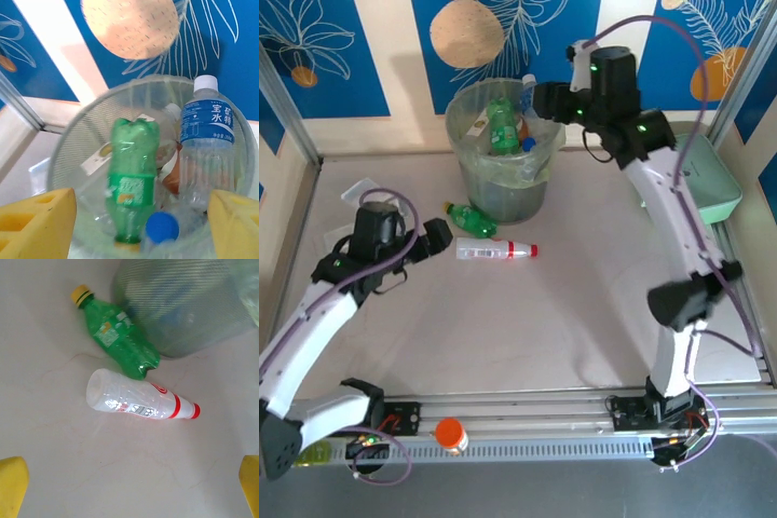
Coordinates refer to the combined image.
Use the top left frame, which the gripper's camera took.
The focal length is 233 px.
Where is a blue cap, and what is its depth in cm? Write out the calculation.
Location: (162, 227)
Edges: (145, 230), (177, 222)
Size in pixels = √((177 − 145)² + (230 − 222)²) = 33 px
True size ≈ 3.2 cm
Depth = focal length × true size ÷ size in pixels = 233 × 3.2 ÷ 33 = 22.6 cm
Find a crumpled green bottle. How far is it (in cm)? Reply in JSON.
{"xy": [132, 176], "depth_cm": 25.2}
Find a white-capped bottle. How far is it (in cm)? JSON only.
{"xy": [207, 146], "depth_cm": 24.9}
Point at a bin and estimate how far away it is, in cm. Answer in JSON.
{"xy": [78, 146], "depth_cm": 35.4}
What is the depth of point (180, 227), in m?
0.225
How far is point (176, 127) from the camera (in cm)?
34.0
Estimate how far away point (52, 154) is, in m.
0.326
